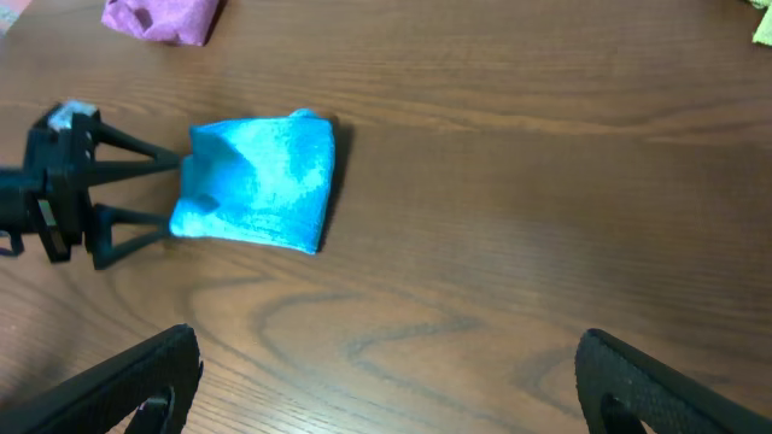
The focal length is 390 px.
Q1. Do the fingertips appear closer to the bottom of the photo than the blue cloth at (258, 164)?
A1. Yes.

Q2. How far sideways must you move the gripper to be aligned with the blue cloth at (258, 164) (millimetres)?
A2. Left 126 millimetres.

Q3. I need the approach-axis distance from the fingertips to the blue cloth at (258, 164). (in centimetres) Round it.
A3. 30 centimetres.

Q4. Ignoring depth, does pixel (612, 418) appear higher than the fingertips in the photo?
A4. No.

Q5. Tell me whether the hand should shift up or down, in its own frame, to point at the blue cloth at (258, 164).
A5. Down.

